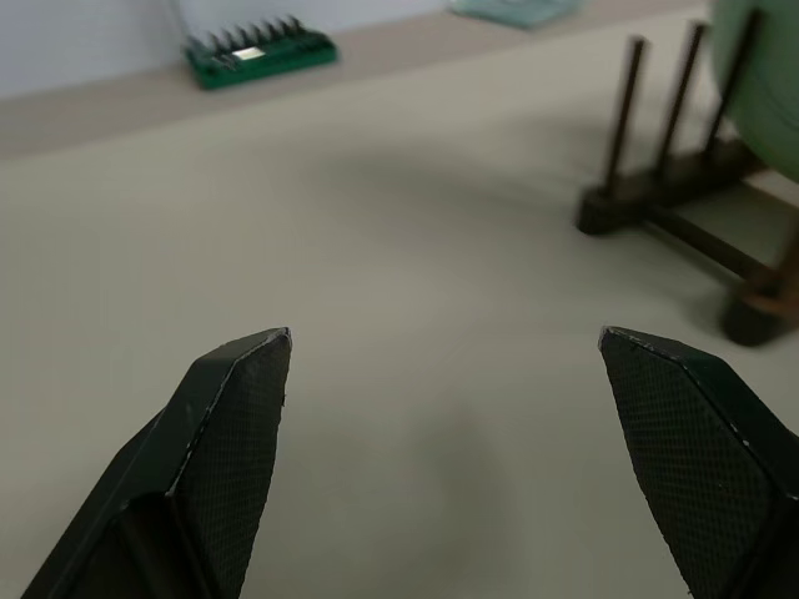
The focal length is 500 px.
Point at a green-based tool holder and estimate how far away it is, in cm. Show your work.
Location: (259, 50)
Endpoints: (190, 65), (326, 36)
Span in pixels = √((326 − 190)² + (65 − 36)²) = 139 px
Physical span ≈ 14.9 cm
Depth = focal length × physical span / span in pixels = 500 × 14.9 / 139 = 53.6 cm
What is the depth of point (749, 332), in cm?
19.7
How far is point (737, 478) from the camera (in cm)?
6.2
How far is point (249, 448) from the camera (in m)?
0.08
